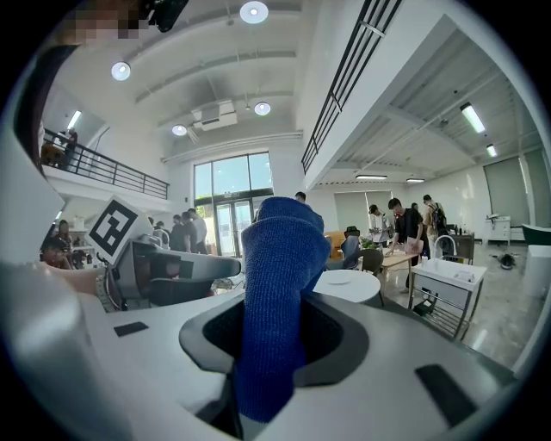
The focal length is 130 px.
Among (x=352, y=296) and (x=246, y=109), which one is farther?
(x=246, y=109)

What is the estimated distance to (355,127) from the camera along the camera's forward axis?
1.412 meters

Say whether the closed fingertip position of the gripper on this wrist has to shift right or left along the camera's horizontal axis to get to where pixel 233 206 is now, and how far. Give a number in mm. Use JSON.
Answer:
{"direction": "left", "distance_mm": 1730}

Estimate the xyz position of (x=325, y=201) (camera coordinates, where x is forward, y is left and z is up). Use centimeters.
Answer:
(496.2, -197.7, 91.1)

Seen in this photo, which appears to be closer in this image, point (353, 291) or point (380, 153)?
point (353, 291)

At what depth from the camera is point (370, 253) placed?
1.358 meters

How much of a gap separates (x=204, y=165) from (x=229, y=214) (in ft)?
8.887

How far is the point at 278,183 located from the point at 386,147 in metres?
3.700

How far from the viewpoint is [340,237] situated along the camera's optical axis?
4.762m

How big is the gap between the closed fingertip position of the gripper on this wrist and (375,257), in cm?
166.6

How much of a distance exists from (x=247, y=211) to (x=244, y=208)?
15.5 cm

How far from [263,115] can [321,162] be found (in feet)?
11.945

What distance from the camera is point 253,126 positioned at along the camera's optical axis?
454.6cm

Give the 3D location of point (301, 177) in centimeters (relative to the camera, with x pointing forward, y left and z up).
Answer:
(497.2, -104.8, 188.0)

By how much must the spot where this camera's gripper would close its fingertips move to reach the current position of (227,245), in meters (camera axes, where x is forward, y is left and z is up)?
(5.042, 1.972, -0.787)

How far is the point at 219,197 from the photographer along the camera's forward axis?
5.191m

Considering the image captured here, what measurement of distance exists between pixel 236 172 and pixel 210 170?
1248 millimetres

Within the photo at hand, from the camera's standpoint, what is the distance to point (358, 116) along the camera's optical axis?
1282mm

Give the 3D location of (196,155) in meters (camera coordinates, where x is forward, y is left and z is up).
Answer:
(4.891, 3.538, 3.113)

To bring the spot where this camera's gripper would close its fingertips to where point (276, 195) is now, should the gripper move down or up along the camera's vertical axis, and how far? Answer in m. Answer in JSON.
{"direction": "up", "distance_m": 1.201}

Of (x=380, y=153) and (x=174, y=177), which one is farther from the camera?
(x=174, y=177)

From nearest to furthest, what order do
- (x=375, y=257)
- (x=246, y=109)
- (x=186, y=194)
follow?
1. (x=375, y=257)
2. (x=246, y=109)
3. (x=186, y=194)

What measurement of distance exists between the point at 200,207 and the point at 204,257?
6.002 meters

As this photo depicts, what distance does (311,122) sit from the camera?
353.8 centimetres

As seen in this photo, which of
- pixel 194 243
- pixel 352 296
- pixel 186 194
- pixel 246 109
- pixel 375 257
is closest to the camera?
pixel 352 296

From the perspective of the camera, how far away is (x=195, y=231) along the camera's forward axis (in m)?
2.463

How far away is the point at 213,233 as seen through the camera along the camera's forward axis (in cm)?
510.8
